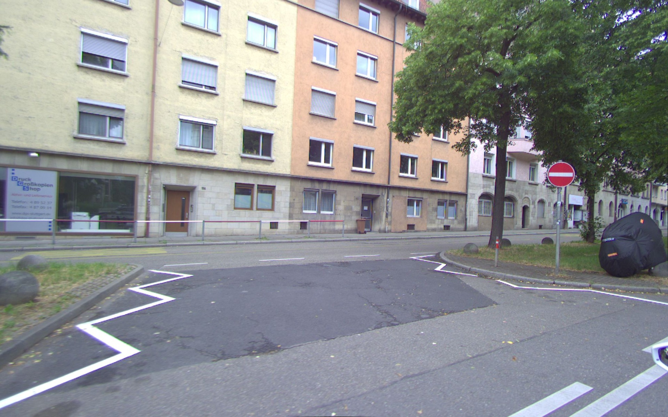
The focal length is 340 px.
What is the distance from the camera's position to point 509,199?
1239 inches

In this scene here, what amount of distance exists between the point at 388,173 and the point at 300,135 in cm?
687

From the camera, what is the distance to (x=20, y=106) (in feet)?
44.2

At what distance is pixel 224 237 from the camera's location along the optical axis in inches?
626

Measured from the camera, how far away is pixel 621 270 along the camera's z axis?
7.98 meters

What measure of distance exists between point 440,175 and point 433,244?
1493 cm

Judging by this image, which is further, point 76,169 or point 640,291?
point 76,169

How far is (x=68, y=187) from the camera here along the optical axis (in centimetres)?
1811

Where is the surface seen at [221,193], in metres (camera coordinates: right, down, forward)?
(-5.90, -0.86, 17.56)

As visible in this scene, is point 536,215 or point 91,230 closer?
point 91,230

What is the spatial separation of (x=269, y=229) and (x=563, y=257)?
44.9ft

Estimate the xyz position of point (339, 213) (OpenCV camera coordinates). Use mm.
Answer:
(197, 135, 21303)

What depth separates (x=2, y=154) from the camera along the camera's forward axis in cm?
1321

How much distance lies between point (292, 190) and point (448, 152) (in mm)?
13332

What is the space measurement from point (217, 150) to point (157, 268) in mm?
10403

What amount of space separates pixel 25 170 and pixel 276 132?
1083 cm

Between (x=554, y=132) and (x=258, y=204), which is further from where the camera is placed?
(x=258, y=204)

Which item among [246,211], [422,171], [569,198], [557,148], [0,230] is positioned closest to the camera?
[557,148]

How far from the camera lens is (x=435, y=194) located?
84.1 ft

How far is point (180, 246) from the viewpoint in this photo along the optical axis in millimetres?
12991

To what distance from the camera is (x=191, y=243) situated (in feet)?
47.0

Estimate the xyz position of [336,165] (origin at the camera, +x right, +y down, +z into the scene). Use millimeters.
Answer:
(29, -2694, 21153)

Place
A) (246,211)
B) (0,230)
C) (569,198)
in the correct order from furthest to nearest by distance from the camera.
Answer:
(569,198) > (246,211) > (0,230)
